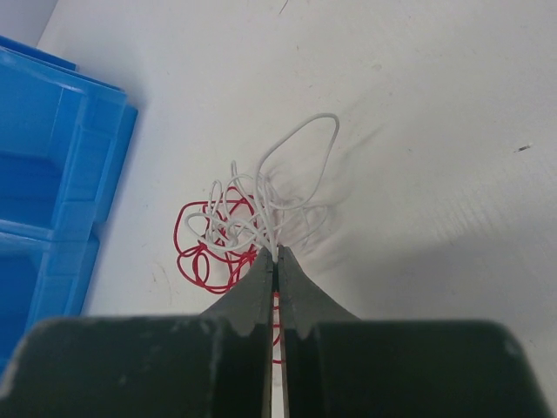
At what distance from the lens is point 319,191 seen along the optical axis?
8.09 inches

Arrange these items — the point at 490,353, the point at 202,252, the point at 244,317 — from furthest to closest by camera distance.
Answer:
the point at 202,252 → the point at 244,317 → the point at 490,353

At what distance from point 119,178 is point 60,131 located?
17.8cm

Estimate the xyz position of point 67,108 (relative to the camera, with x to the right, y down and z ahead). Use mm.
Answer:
(-281, -140, 446)

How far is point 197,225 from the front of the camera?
273 millimetres

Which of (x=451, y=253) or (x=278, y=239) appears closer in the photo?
(x=451, y=253)

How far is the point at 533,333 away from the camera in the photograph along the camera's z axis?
0.453 ft

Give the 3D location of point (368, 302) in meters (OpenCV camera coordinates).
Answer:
(0.048, 0.048, 0.182)

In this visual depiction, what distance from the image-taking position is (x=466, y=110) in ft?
0.52

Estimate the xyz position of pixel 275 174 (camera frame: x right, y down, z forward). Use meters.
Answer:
(-0.003, -0.026, 0.227)

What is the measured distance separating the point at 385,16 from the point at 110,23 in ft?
1.14

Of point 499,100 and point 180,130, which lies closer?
point 499,100

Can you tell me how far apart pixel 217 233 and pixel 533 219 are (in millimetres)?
175

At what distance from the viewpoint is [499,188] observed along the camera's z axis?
0.15m

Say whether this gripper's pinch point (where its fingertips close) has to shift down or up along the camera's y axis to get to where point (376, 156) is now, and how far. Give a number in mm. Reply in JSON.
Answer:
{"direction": "up", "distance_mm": 49}

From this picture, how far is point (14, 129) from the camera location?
1.440 feet

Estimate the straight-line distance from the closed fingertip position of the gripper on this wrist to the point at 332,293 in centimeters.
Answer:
6.3

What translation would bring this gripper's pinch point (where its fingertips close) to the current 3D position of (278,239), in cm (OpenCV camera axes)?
(0.1, -0.1, 7.2)

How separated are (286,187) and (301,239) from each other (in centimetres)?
3.5

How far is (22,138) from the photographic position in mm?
448

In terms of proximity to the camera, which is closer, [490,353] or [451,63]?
[490,353]

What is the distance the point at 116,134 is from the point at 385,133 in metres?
0.25

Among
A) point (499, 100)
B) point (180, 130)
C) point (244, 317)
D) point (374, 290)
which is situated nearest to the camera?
point (244, 317)

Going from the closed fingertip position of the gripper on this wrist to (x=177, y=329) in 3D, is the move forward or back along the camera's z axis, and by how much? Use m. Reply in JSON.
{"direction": "back", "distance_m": 0.116}

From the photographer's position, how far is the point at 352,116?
0.19 metres

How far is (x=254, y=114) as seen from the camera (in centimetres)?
24.2

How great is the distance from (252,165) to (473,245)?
0.480 feet
